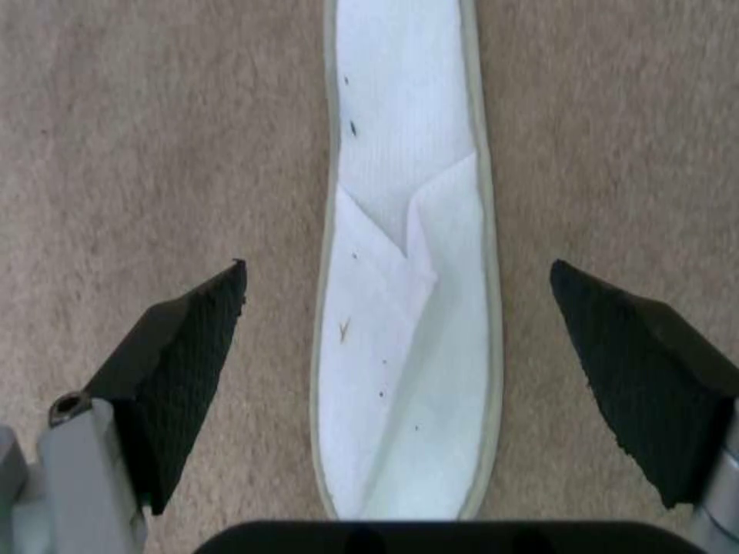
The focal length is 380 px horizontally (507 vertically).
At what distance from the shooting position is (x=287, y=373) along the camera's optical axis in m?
0.226

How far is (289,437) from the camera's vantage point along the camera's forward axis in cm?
22.7

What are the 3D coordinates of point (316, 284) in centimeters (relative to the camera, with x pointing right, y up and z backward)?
(-3.1, -0.3, -21.8)

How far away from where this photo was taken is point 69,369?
0.293 metres

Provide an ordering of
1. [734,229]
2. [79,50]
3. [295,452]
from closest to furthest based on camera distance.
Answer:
[734,229] → [295,452] → [79,50]

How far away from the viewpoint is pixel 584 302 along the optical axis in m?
0.106

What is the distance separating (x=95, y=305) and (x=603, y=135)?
34.2 centimetres

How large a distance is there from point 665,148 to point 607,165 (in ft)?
0.074

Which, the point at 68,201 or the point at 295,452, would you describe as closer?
the point at 295,452

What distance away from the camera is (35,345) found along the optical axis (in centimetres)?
30.5

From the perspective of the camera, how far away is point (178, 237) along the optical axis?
25.0 centimetres

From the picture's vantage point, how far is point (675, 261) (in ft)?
0.524

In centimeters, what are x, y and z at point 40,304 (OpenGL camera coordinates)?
(-27.1, -1.7, -30.2)

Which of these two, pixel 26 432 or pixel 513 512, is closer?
pixel 513 512

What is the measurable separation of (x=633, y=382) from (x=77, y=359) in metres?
0.358

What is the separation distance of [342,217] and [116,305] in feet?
0.639

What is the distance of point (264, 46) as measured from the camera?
0.224 meters
